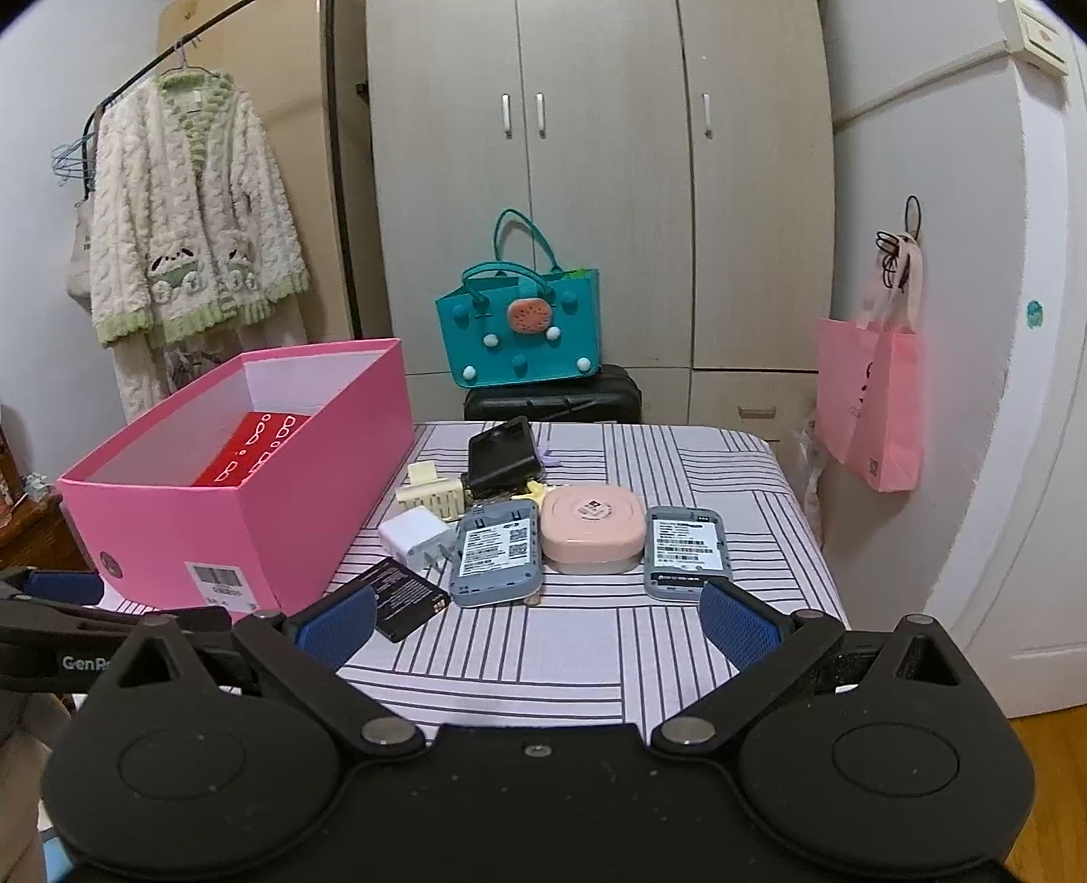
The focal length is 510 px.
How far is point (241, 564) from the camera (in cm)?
24.7
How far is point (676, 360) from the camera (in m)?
1.128
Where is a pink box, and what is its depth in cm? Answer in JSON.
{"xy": [258, 544], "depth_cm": 24.4}
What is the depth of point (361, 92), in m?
1.046
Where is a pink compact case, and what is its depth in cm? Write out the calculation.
Location: (590, 526)
Edges: (540, 529), (645, 529)
Apparent span = 645 - 540 = 105 px
Real span ≈ 6.9 cm
Distance = focal length × real span / apparent span = 510 × 6.9 / 105 = 33.5 cm
